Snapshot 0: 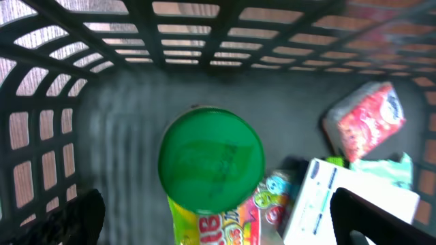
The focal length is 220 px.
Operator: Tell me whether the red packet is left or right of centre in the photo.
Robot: right
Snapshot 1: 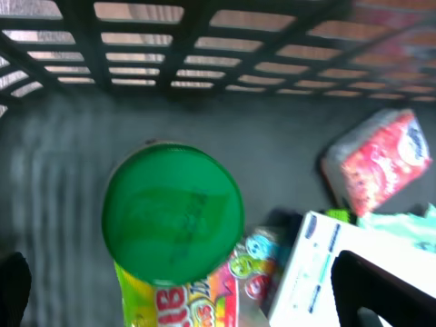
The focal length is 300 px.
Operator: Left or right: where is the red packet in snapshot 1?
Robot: right
